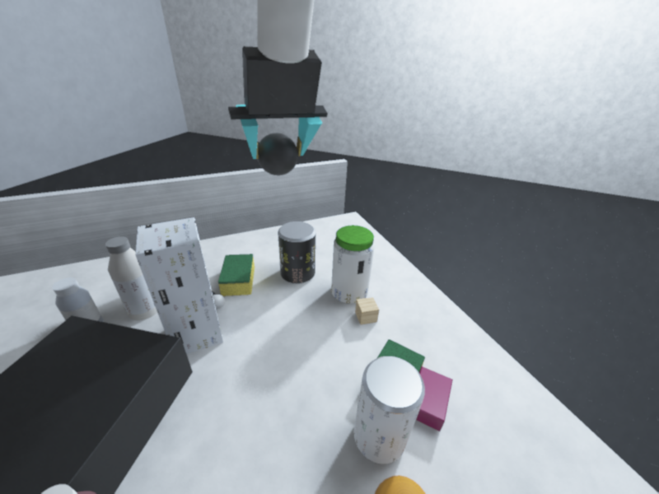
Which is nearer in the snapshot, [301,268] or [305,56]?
[305,56]

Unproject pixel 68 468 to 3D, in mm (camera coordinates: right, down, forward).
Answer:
(-244, 207, 290)

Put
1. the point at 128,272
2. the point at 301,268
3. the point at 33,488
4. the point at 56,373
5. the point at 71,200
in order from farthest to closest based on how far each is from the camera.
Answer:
the point at 71,200 > the point at 301,268 > the point at 128,272 > the point at 56,373 > the point at 33,488

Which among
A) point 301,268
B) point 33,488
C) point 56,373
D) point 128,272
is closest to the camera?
point 33,488

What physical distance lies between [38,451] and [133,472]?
0.326 feet

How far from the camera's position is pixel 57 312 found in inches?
21.65

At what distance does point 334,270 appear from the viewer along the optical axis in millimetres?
567

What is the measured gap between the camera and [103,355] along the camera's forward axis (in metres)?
0.391

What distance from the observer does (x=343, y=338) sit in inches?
20.64

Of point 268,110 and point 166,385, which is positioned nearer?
point 268,110

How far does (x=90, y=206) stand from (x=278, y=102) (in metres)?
0.606

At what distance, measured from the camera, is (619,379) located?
122.8 cm

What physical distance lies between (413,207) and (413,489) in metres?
2.283

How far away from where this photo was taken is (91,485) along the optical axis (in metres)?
0.305

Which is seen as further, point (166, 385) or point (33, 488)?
point (166, 385)

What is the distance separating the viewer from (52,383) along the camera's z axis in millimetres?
358

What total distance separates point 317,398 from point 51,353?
345 millimetres

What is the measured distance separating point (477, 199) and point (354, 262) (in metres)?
2.433

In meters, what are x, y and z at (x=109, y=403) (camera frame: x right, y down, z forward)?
(-0.242, 0.172, 0.341)

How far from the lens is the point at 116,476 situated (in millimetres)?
337

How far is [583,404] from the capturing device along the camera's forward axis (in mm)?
1137

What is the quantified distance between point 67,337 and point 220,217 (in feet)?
1.593

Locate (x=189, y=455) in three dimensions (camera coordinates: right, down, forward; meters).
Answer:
(-0.167, 0.250, 0.371)
